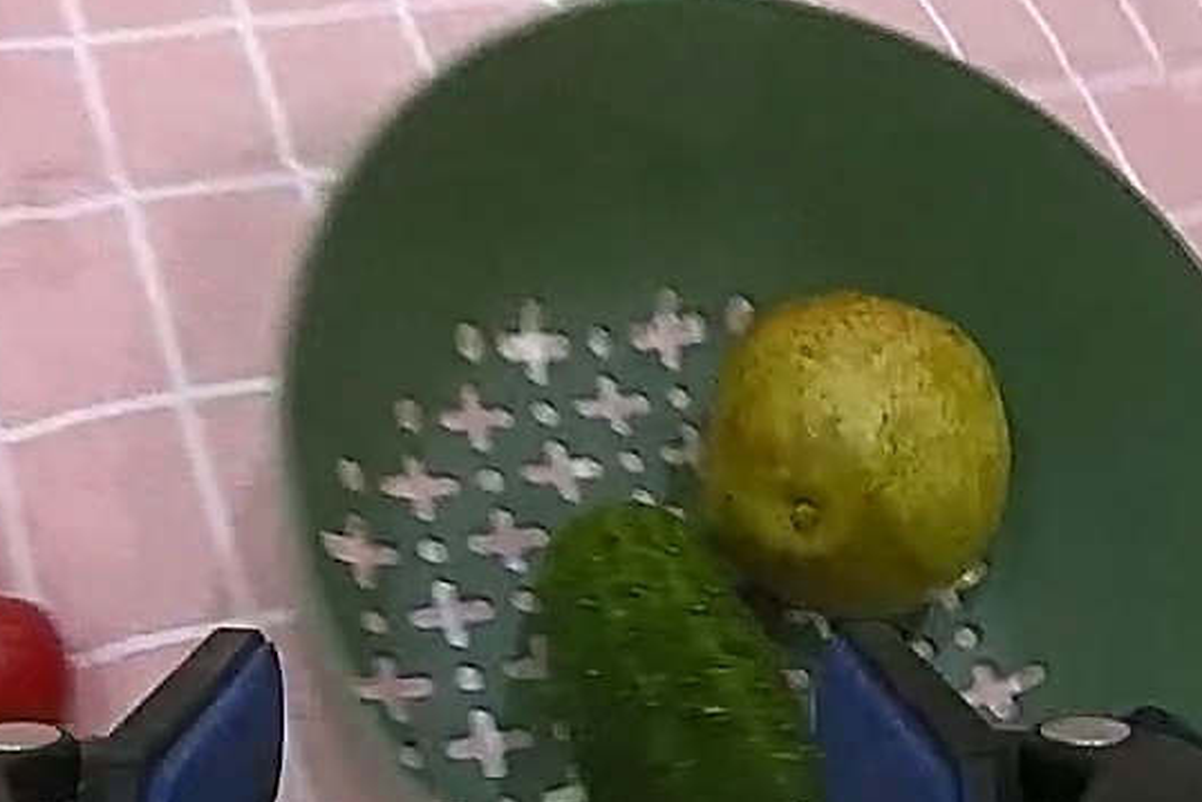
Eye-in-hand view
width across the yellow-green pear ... 6.0 cm.
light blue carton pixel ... No light blue carton visible.
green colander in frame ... Yes.
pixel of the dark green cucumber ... column 721, row 762
